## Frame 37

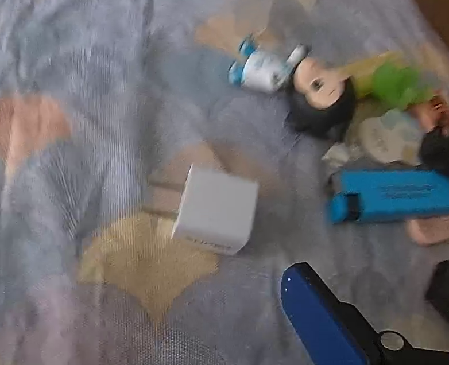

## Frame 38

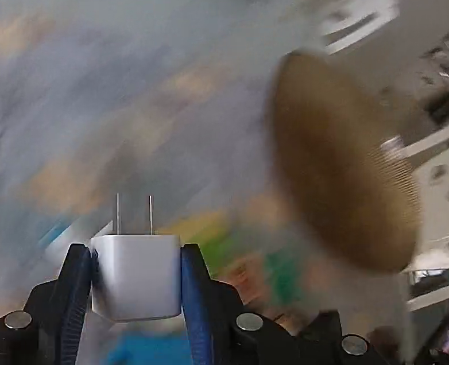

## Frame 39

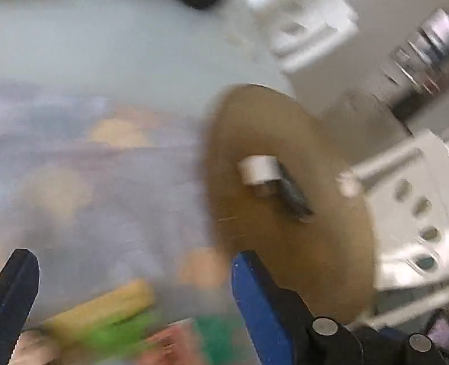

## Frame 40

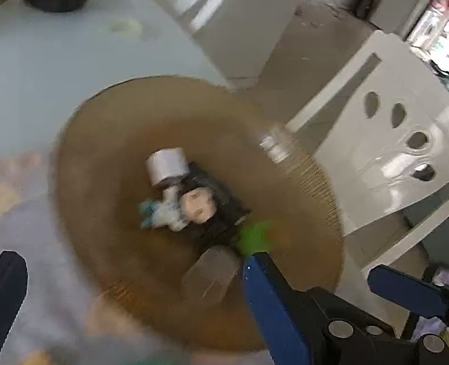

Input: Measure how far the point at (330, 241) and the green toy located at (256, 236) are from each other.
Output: 73 millimetres.
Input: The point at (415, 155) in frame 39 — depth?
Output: 744 millimetres.
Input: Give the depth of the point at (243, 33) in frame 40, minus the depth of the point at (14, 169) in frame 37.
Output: 1386 millimetres.
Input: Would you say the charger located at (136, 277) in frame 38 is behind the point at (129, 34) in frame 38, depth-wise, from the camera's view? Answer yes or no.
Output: No.
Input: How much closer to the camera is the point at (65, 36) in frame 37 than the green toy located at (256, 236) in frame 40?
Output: 160 millimetres.
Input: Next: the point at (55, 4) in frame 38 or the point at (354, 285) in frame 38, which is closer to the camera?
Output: The point at (55, 4) in frame 38.
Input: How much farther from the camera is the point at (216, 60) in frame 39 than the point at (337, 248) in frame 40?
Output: 187 millimetres.
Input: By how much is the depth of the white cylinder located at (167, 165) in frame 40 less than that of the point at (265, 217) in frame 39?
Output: 67 millimetres.
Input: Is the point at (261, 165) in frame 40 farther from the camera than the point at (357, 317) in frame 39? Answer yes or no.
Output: Yes.
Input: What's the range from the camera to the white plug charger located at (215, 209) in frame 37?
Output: 130 millimetres.
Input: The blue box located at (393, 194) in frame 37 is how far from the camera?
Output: 166 millimetres.
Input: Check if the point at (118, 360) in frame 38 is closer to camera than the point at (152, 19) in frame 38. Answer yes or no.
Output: Yes.
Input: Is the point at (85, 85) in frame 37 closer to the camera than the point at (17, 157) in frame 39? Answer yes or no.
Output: Yes.
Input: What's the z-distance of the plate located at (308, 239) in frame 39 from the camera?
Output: 427 millimetres.
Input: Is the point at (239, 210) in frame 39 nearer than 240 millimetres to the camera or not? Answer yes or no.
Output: No.
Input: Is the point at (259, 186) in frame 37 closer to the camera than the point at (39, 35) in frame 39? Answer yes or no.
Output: Yes.
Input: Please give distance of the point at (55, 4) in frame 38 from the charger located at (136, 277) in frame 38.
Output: 309 millimetres.
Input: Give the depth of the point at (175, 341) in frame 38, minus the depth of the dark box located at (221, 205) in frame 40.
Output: -144 millimetres.
